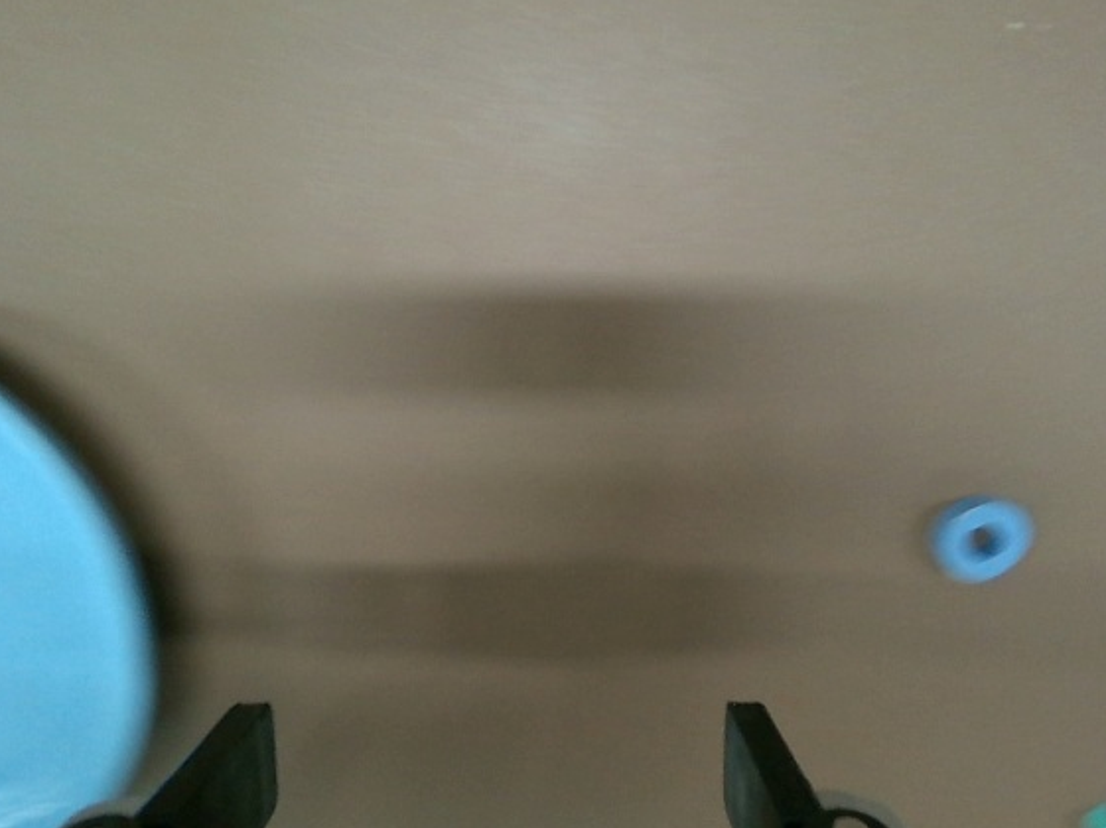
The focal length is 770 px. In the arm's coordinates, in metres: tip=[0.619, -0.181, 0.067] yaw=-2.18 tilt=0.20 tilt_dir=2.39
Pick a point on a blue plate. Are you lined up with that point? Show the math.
Blue plate: at (34, 649)
Spot straight below the gripper: (523, 558)
Offset right in the picture ≈ -0.156 m
Offset up in the picture ≈ -0.025 m
Picture right, in the arm's axes = (cos(yaw), sin(yaw)) = (cos(-2.18), sin(-2.18)) = (-0.572, -0.820)
Picture up, in the arm's axes = (-sin(yaw), cos(yaw)) = (0.820, -0.572)
Move = offset right × picture right + offset up × picture up = -0.156 × (-0.572, -0.820) + (-0.025) × (0.820, -0.572) = (0.069, 0.142) m
Goal = tip + move = (0.619, -0.181) + (0.069, 0.142) = (0.688, -0.039) m
Length of the move = √(0.069² + 0.142²) = 0.158 m
Lined up (within 0.02 m)? 0.158 ≥ 0.02, so no
